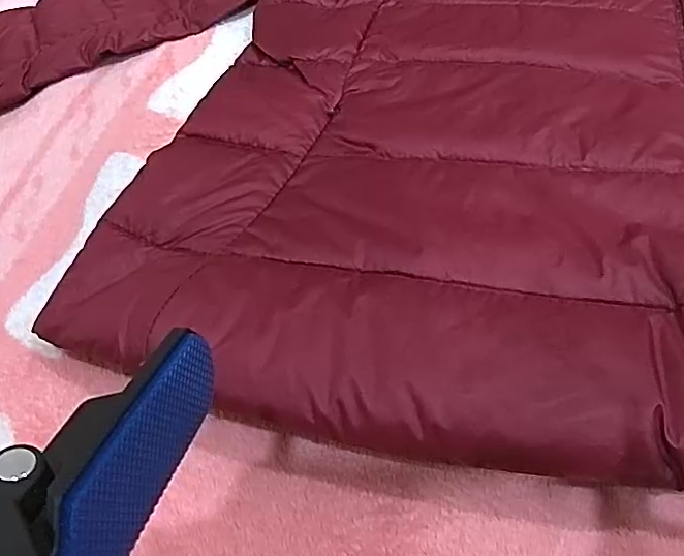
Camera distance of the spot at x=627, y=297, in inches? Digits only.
7.2

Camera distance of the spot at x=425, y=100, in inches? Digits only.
10.4

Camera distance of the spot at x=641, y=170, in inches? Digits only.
8.5

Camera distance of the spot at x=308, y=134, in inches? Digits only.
10.8

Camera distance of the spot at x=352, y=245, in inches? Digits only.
8.7

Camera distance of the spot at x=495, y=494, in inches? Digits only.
7.3

